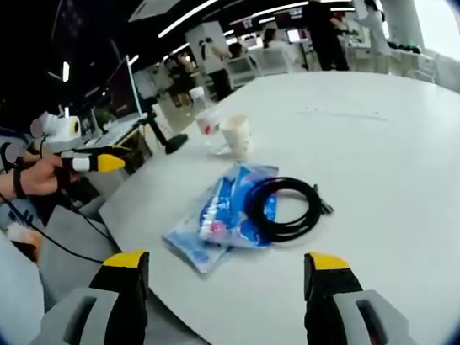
### Hey, how wide's the paper cup @ column 239, row 144, in inches?
2.0 in

### Please, the length of the paper cup @ column 239, row 144, in inches?
3.9 in

### Give the depth of the paper cup @ column 239, row 144 relative to the camera. [inches]
15.4 in

